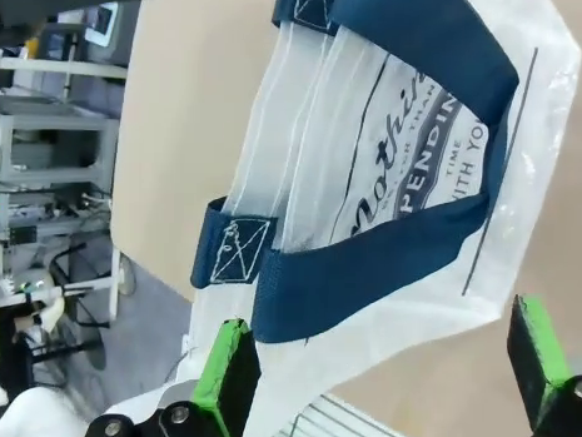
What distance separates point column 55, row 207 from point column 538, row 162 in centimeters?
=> 261 cm.
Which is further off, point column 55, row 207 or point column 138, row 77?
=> Point column 55, row 207.
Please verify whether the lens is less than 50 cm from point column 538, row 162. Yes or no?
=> Yes.
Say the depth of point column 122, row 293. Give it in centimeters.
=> 264 cm.
